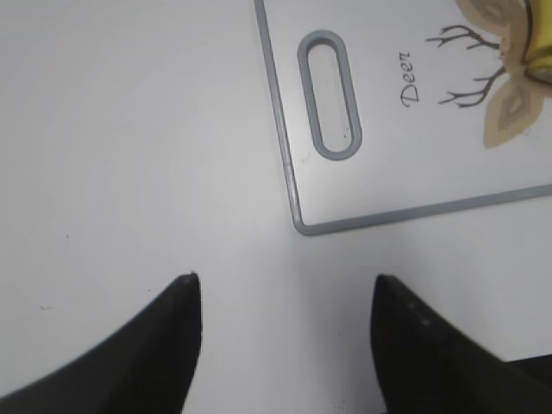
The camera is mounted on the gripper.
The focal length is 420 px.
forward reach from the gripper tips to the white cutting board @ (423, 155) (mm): 230
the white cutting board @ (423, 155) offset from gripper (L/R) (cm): 11.2 to the right
